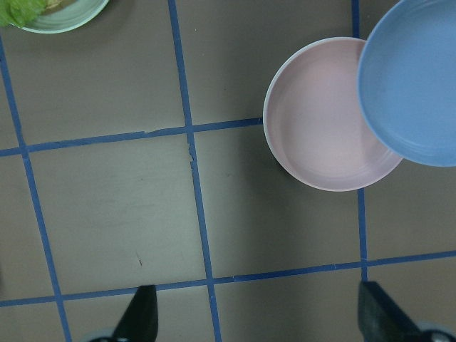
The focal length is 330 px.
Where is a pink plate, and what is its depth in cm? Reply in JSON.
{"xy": [320, 121], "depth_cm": 46.9}
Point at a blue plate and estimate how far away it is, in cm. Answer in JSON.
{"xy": [420, 79], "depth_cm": 41.6}
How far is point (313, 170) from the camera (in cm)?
47.5
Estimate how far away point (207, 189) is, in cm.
49.3
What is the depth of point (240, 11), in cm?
44.5
